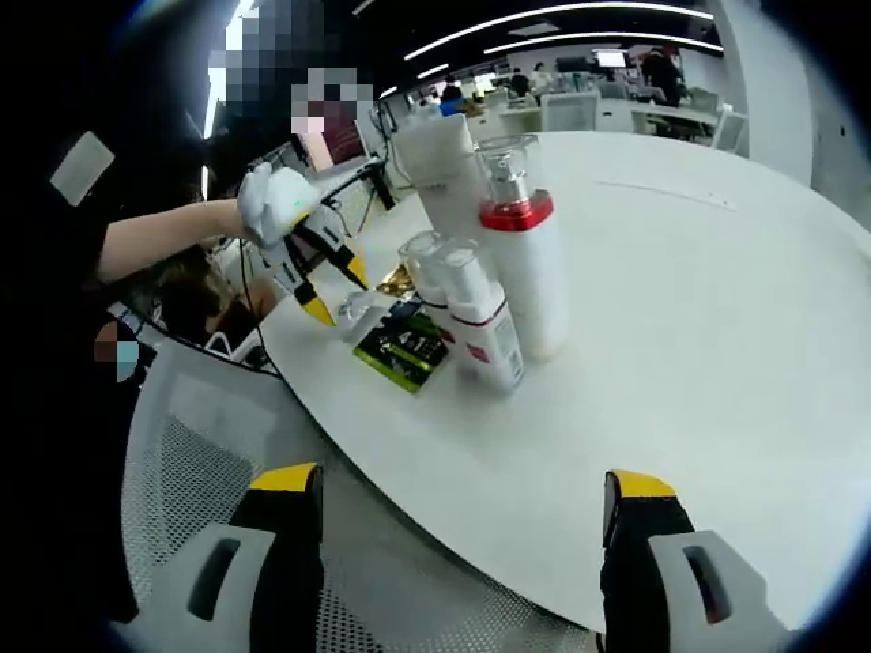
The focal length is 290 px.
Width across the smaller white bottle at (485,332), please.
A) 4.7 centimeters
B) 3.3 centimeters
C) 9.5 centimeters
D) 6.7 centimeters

B

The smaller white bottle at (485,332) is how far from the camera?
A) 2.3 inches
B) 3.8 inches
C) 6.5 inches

C

